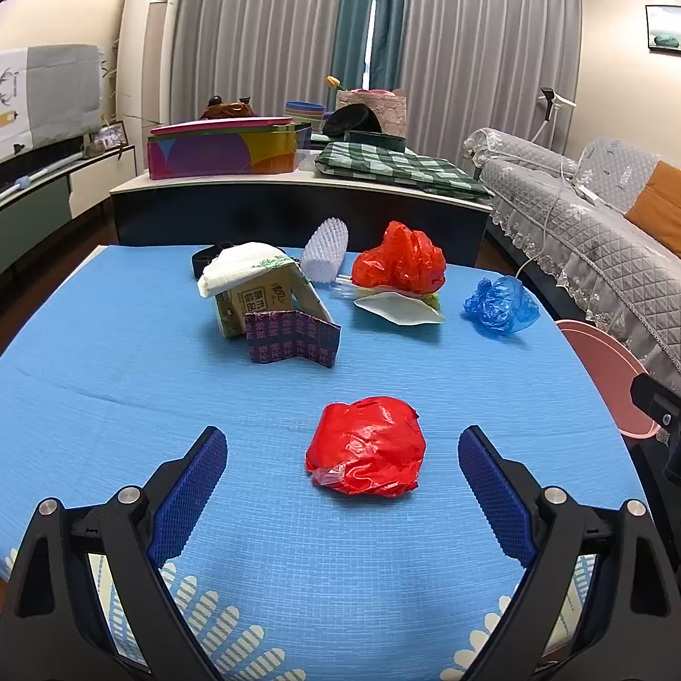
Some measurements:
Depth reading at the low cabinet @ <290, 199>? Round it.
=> That's 40 cm.
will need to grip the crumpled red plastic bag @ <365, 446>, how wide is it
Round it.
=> Somewhere near 7 cm.
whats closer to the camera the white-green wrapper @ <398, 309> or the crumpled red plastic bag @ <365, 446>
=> The closer one is the crumpled red plastic bag.
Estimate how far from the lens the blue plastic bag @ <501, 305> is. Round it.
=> Looks like 33 cm.
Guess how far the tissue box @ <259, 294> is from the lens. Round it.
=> Around 28 cm.
